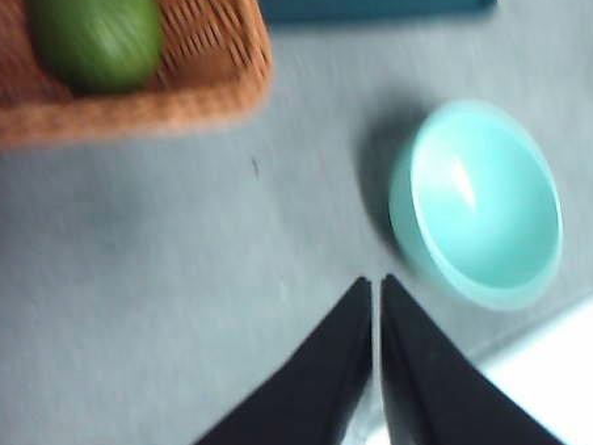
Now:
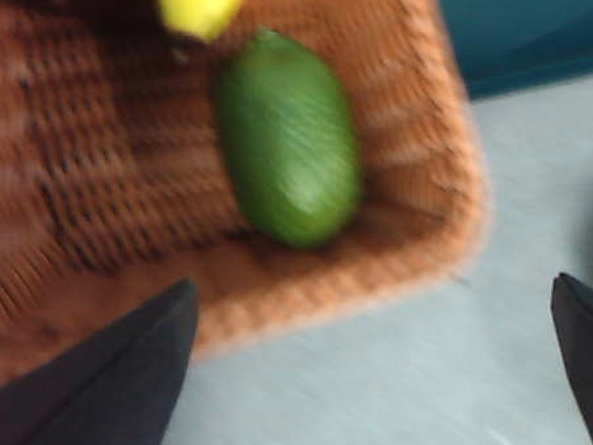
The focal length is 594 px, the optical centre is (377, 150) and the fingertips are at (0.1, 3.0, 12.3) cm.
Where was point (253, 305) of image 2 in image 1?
[52, 113]
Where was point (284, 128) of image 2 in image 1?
out of view
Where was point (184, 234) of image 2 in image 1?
out of view
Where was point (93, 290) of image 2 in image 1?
out of view
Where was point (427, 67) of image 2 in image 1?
out of view
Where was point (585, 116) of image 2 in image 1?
[368, 53]
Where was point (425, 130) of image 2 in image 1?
[225, 10]
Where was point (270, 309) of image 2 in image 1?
[68, 118]
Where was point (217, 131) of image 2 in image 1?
[26, 12]
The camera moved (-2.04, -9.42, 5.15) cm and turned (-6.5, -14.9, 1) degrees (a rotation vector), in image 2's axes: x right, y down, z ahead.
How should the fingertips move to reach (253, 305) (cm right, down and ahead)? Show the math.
In image 1: (52, 113)
Lens distortion: small
With the camera's turn undone = (52, 113) rotated by (6.5, 14.9, -1) degrees = (228, 55)
Parallax in y = 55 - 305 = -250 px
Pixels from centre = 55 - 150 = -95 px
Depth = (focal length · move down - pixels from centre · move ahead) / parallax = (594 · (-9.42) - (-95) · 5.15) / (-250) = (-5595.48 - (-489.25)) / (-250) = -5106.23 / (-250) = 20.4 cm
Right of the camera = (x - centre x) · depth / focal length = (253 - 377) · 20.4 / 594 = -4.3 cm
Down from the camera = (y - centre y) · depth / focal length = (305 - 150) · 20.4 / 594 = 5.3 cm
Offset = (right, down, depth) - fingertips = (-4.3, 5.3, 20.4) - (0.1, 3.0, 12.3) = (-4.4, 2.3, 8.1) cm
Would the fingertips close on that exact spot? no
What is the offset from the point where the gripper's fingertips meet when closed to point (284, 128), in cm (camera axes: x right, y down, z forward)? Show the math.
In image 1: out of view, so can't triangulate
Depth by eye ≈ 22.8 cm
Right of the camera = (x - centre x) · depth / focal length = (284 - 377) · 22.8 / 594 = -3.6 cm
Down from the camera = (y - centre y) · depth / focal length = (128 - 150) · 22.8 / 594 = -0.8 cm
Offset = (right, down, depth) - fingertips = (-3.6, -0.8, 22.8) - (0.1, 3.0, 12.3) = (-3.7, -3.8, 10.5) cm
Would the fingertips close on that exact spot? no
